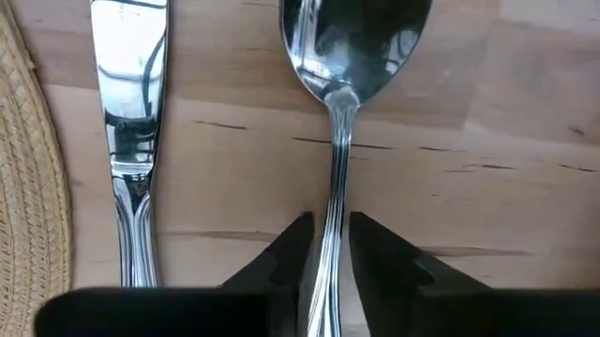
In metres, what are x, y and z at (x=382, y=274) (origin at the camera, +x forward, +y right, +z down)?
(0.073, 0.019, 0.025)

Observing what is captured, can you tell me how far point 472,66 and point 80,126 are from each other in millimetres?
128

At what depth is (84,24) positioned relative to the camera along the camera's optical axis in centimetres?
8.5

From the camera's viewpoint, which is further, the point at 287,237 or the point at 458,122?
the point at 458,122

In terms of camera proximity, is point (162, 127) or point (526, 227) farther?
point (526, 227)

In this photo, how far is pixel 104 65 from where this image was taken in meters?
0.088

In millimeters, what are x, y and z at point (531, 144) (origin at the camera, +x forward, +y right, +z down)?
(110, 84, -10)

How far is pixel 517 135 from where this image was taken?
0.108 m

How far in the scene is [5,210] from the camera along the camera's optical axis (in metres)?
0.102

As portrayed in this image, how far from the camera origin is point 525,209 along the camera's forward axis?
121 mm

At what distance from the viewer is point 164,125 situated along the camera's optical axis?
0.318 ft

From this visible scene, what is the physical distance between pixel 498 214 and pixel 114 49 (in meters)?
0.146

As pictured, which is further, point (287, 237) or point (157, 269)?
point (157, 269)

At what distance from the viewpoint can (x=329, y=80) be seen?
88 mm

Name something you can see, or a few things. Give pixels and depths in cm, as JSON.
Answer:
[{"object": "spoon", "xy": [352, 38], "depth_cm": 8.3}, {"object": "knife", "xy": [127, 112], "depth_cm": 9.2}]

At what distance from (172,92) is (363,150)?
65 mm

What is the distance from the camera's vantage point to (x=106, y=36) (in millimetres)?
85

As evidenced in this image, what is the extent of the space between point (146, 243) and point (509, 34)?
0.460 feet
